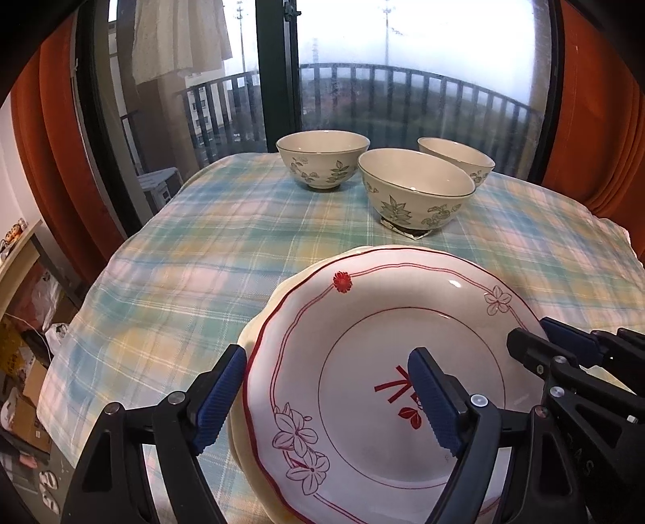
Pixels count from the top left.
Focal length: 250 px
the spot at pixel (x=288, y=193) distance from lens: 324 millimetres
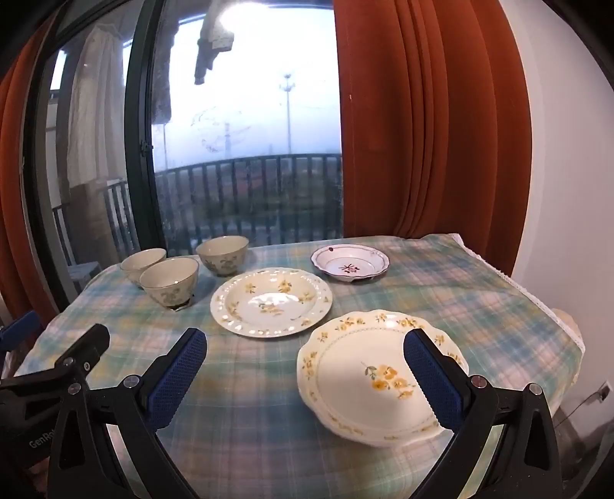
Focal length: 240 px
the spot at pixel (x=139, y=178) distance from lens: 614 millimetres
